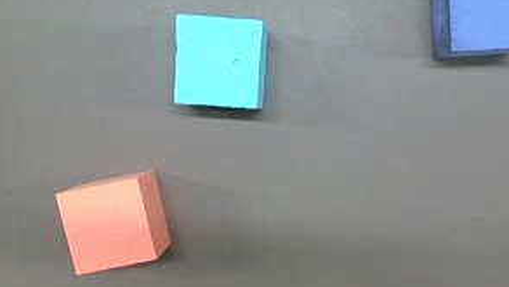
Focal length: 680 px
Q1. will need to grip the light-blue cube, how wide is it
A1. 5.9 centimeters

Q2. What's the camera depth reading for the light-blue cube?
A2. 45.3 centimeters

